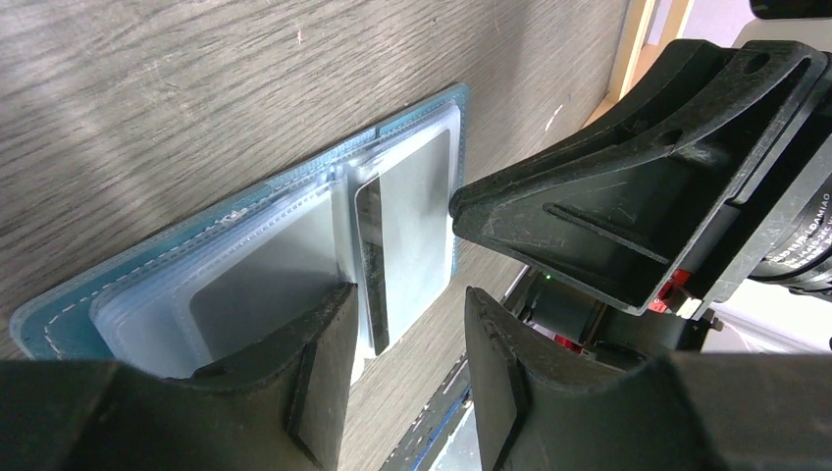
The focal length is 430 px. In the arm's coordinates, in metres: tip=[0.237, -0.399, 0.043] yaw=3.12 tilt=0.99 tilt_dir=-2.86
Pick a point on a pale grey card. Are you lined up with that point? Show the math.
Pale grey card: at (265, 285)
Going straight down, the gripper lands at: (375, 273)
Offset right in the image ≈ -0.043 m
Offset up in the image ≈ 0.024 m (measured parallel to the ground, though from here the point appears below the landing spot)
Image right, in the arm's axes = (cos(yaw), sin(yaw)) = (cos(3.12), sin(3.12)) = (-1.000, 0.022)
Image up, in the arm's axes = (-sin(yaw), cos(yaw)) = (-0.022, -1.000)
Move = offset right × image right + offset up × image up = -0.043 × (-1.000, 0.022) + 0.024 × (-0.022, -1.000) = (0.042, -0.025) m
Target = tip + move = (0.237, -0.399) + (0.042, -0.025) = (0.279, -0.424) m
Distance to move = √(0.042² + (-0.025)²) = 0.049 m
Lined up (within 0.02 m)? 0.049 ≥ 0.02, so no
